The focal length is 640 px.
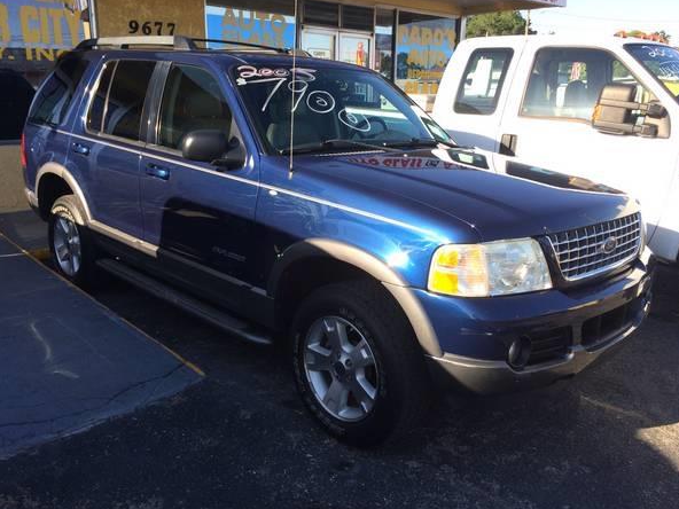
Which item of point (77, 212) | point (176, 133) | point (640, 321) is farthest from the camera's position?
point (77, 212)

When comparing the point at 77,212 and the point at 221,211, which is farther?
the point at 77,212

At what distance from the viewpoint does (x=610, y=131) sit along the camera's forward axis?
4.96 meters

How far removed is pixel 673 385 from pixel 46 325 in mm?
4070

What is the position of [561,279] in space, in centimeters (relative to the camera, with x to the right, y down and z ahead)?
(98, 11, 284)

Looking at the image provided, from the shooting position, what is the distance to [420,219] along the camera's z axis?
2.76 meters

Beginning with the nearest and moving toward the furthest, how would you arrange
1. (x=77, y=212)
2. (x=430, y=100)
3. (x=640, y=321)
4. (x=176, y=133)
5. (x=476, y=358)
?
1. (x=476, y=358)
2. (x=640, y=321)
3. (x=176, y=133)
4. (x=77, y=212)
5. (x=430, y=100)

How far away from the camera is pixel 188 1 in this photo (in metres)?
9.90

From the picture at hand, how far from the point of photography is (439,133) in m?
4.72

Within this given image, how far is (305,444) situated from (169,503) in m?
0.76

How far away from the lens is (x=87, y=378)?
362 cm

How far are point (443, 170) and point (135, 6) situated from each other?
7.42m

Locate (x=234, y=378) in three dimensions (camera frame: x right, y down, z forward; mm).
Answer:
(-643, 762, 3889)

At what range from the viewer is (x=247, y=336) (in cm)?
349

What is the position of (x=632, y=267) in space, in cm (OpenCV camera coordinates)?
(154, 7, 339)

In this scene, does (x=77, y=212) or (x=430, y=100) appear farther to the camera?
(x=430, y=100)

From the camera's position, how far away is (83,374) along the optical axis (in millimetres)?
3669

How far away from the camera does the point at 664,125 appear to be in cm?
482

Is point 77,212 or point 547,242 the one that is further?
point 77,212

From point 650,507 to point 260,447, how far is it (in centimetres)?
179

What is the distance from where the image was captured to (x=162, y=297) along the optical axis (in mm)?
4119

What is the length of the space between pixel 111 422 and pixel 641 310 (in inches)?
111

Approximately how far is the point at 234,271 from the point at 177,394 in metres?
0.77
